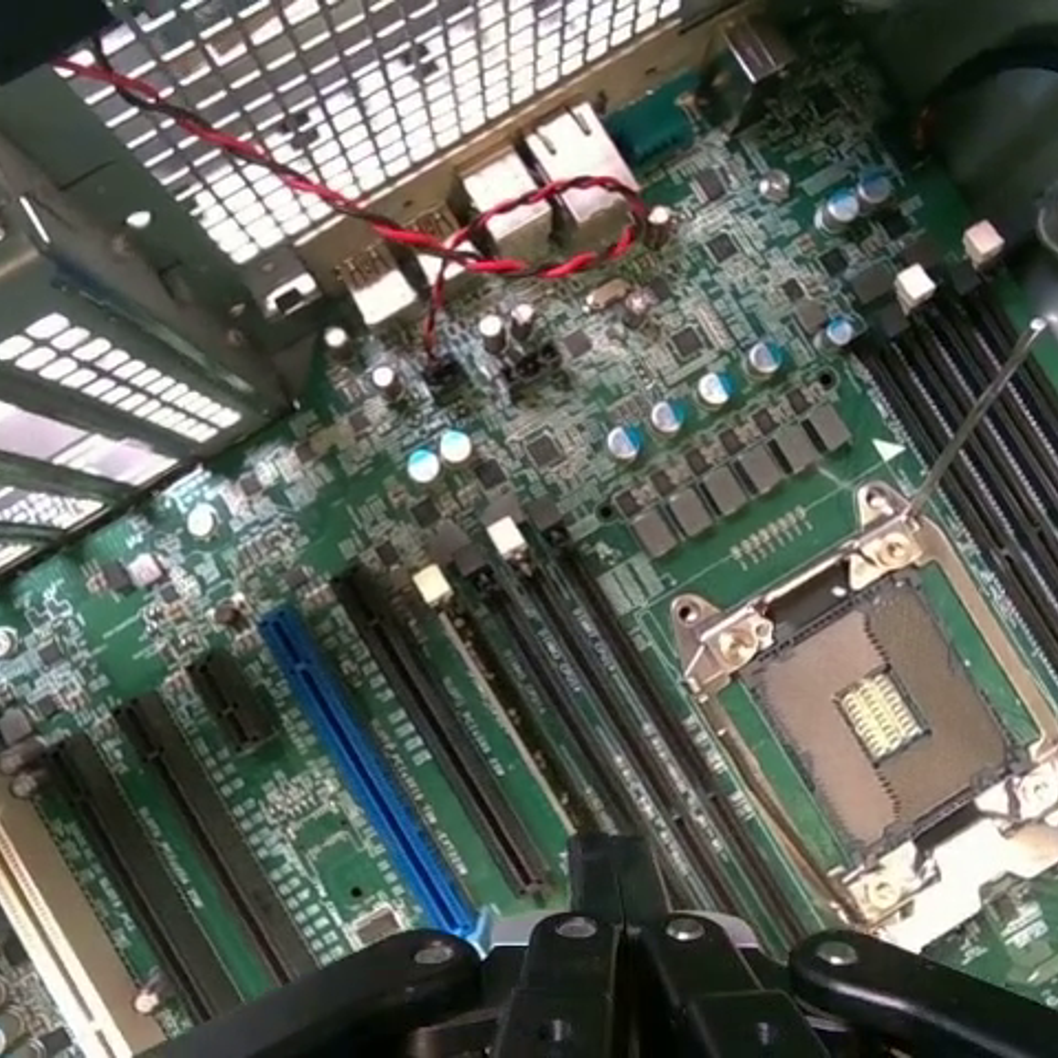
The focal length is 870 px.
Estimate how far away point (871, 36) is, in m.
0.225
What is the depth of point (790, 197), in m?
0.226
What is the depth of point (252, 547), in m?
0.220
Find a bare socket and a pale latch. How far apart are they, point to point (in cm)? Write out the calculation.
Bare socket: at (878, 717), depth ≈ 21.9 cm
Pale latch: at (430, 585), depth ≈ 20.1 cm
Difference across the image ≈ 11.6 cm
Depth difference = 21.9 - 20.1 = 1.8 cm
Distance = √(difference across the image² + depth difference²) = √(11.6² + 1.8²) = 11.7 cm
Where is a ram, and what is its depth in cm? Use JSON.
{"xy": [523, 724], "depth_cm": 21.7}
